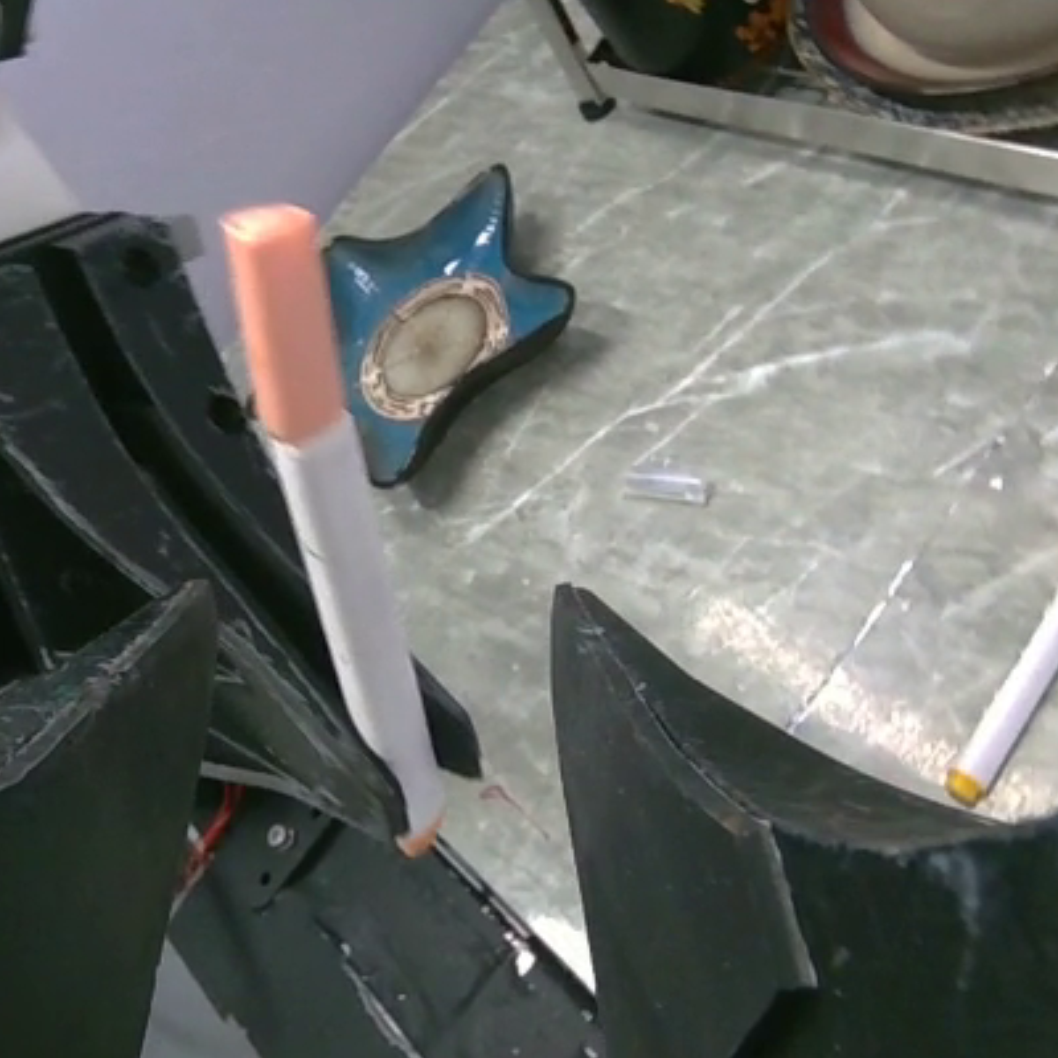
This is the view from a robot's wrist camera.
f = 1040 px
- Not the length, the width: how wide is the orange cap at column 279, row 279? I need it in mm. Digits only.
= 12
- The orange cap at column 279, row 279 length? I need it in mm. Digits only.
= 32
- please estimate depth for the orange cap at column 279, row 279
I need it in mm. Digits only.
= 135
